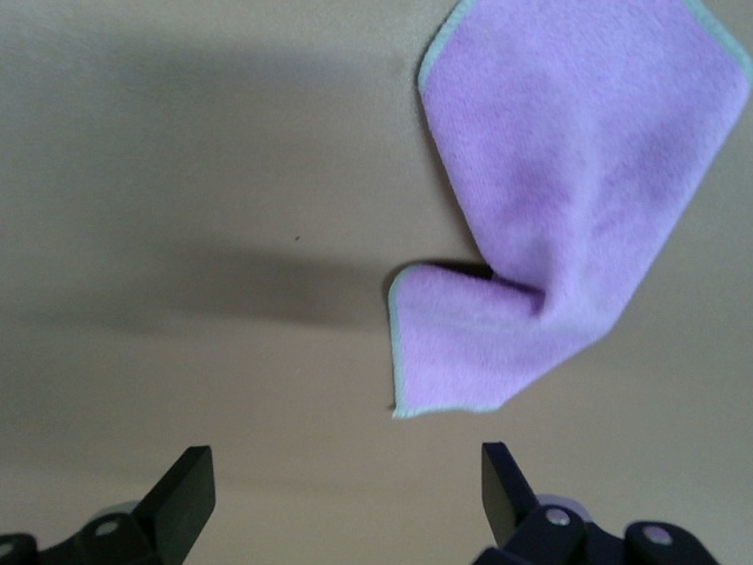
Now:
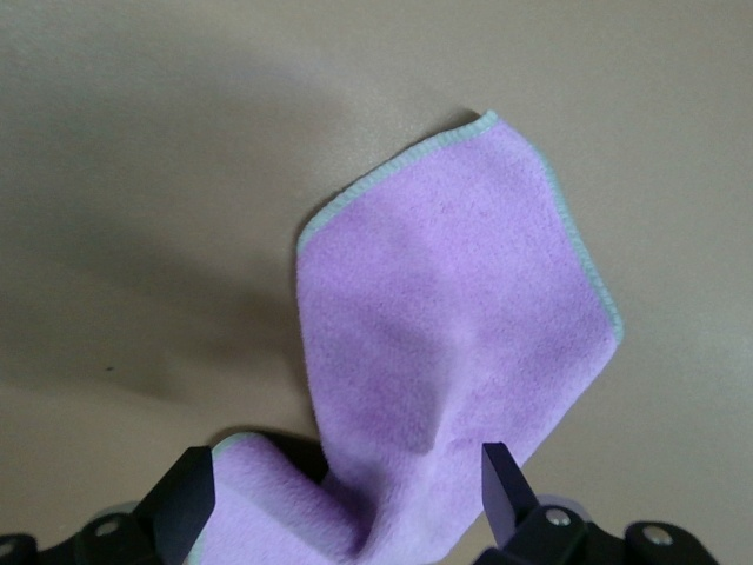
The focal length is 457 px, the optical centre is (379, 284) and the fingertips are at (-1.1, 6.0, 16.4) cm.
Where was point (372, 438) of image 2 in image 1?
[528, 219]
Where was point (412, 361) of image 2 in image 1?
[548, 147]
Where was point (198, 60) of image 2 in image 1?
out of view
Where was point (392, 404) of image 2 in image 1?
[539, 186]
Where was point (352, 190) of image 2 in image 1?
[453, 17]
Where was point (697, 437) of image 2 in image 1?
out of view
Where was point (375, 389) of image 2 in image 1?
[520, 180]
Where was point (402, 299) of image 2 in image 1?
[524, 99]
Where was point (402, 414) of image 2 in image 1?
[551, 191]
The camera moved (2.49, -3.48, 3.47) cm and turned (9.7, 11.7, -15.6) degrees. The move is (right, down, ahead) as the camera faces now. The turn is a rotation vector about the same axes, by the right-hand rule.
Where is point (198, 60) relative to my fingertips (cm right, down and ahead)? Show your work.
Match in image 1: out of view, so can't triangulate
Depth ≈ 15.3 cm
Right of the camera = (x − centre x) × depth ÷ focal length = (198 − 379) × 15.3 ÷ 457 = -6.1 cm
Down from the camera = (y − centre y) × depth ÷ focal length = (60 − 284) × 15.3 ÷ 457 = -7.5 cm
Offset = (right, down, depth) − fingertips = (-6.1, -7.5, 15.3) − (-1.1, 6.0, 16.4) = (-5.0, -13.5, -1.1) cm
Between the fingers? no
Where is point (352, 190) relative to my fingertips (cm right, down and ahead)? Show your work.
Match in image 1: (453, 17)
Lens distortion: small
With the camera's turn undone = (453, 17) rotated by (-9.7, -11.7, 15.6) degrees = (410, 131)
Disparity in y = 131 − 190 = -59 px
Pixels from centre = 131 − 284 = -153 px
Depth = (focal length × move down − pixels from centre × move ahead) ÷ disparity = (457 × (-3.48) − (-153) × 3.47) ÷ (-59) = (-1590.36 − (-530.91)) ÷ (-59) = -1059.45 ÷ (-59) = 18.0 cm
Right of the camera = (x − centre x) × depth ÷ focal length = (352 − 379) × 18.0 ÷ 457 = -1.1 cm
Down from the camera = (y − centre y) × depth ÷ focal length = (190 − 284) × 18.0 ÷ 457 = -3.7 cm
Offset = (right, down, depth) − fingertips = (-1.1, -3.7, 18.0) − (-1.1, 6.0, 16.4) = (0.0, -9.7, 1.6) cm
Between the fingers? no
